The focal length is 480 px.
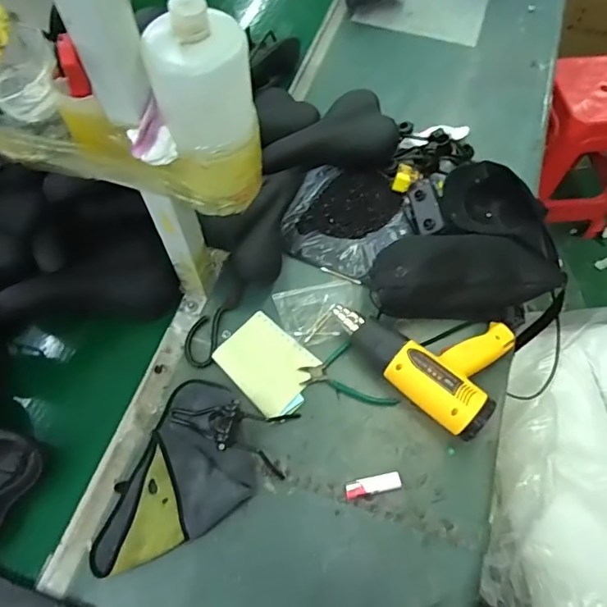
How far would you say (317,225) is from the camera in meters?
0.845

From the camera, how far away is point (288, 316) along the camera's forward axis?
78.5cm

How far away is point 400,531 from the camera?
663 millimetres

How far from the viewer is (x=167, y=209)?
0.602 metres

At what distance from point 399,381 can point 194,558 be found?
0.359 metres

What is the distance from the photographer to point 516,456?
3.243 ft

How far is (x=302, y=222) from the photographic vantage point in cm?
84.6

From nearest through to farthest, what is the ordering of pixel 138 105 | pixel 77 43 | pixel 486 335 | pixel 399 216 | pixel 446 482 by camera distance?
1. pixel 77 43
2. pixel 138 105
3. pixel 446 482
4. pixel 486 335
5. pixel 399 216

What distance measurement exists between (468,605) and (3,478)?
627 mm

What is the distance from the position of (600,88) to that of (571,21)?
0.815 metres

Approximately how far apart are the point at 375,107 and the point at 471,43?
41.5 centimetres

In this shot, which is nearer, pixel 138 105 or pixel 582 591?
pixel 138 105

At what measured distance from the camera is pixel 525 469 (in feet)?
3.173

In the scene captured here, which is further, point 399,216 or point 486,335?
point 399,216

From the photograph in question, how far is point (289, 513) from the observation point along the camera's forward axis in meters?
0.665

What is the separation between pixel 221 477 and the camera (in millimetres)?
658

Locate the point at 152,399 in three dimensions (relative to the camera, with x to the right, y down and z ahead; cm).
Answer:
(-22.8, 14.5, 72.8)

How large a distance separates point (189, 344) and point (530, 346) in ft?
2.569

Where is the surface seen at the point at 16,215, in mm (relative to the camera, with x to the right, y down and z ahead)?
(-435, -134, 733)

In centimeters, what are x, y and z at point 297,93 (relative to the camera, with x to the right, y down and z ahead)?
(-1.3, -44.5, 102.1)

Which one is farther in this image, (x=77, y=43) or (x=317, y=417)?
(x=317, y=417)

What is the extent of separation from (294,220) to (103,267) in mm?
335

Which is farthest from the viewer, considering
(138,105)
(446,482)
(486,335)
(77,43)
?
(486,335)
